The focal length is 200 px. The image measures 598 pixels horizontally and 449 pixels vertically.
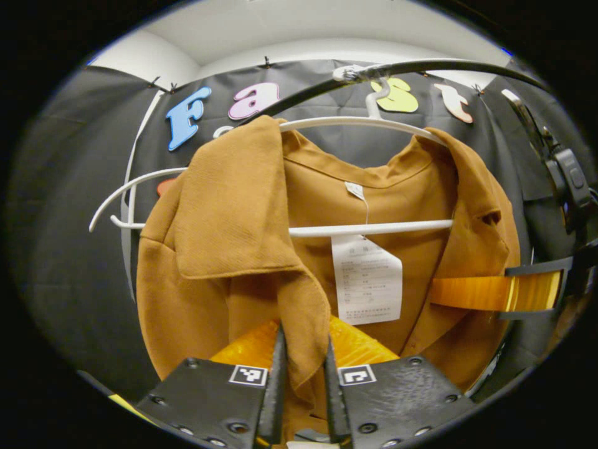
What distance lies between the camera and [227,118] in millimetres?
625

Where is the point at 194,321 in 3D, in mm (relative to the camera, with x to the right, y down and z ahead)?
(-77, 79, 114)

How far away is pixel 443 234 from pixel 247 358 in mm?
170

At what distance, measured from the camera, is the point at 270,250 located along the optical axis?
0.087m

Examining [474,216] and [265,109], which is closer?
[474,216]

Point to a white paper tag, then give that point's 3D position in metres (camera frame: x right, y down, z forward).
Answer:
[367,278], at (0.048, 0.042, 0.128)

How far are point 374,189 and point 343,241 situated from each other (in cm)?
5.5

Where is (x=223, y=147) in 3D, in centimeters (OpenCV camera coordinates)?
(-4.7, -5.4, 10.8)

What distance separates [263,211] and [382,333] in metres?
0.143

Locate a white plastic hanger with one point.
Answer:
(369, 228)

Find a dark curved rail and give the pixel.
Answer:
(443,64)

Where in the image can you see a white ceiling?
[306, 25]

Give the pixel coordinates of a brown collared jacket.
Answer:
(232, 249)

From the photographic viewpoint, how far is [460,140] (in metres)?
0.482

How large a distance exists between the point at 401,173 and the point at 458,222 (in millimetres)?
69

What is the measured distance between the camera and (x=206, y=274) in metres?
0.083

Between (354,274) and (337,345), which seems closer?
(337,345)

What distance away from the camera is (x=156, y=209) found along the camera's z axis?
0.390 feet

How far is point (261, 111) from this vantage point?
0.728 feet

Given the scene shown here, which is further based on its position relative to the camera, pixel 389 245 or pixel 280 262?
pixel 389 245

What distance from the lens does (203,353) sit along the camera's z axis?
0.106 meters

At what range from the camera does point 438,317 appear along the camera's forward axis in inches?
4.58
